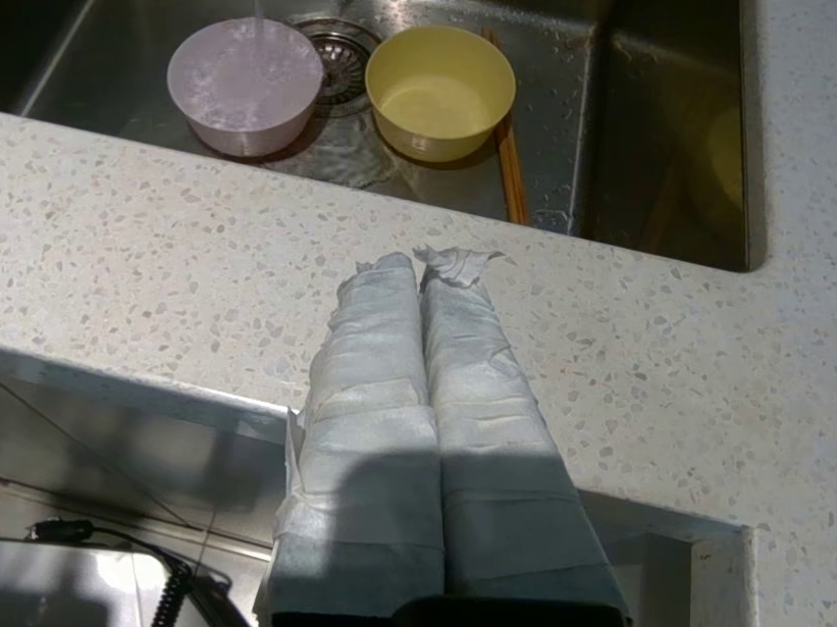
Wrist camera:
- To tow the sink at <123, 34> closer to the centre of the photo, which side of it should the rope be tied to, right or left?
(1) left
(2) right
- (2)
- Cutting the print down the middle and keeping only the right piece, would you still have most of the sink at <123, 34>?
(1) yes
(2) no
- (2)
- In a left-to-right scan of the image, is the pink bowl at <246, 85> met after or before the midpoint?
(1) before
(2) after
- (1)
